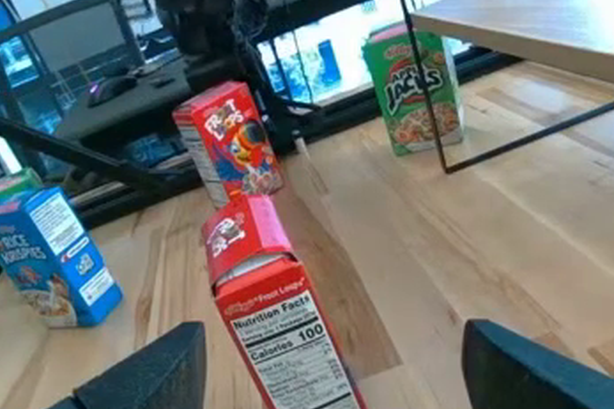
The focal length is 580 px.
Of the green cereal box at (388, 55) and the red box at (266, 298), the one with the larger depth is the green cereal box.
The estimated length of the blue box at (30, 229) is 13 cm.
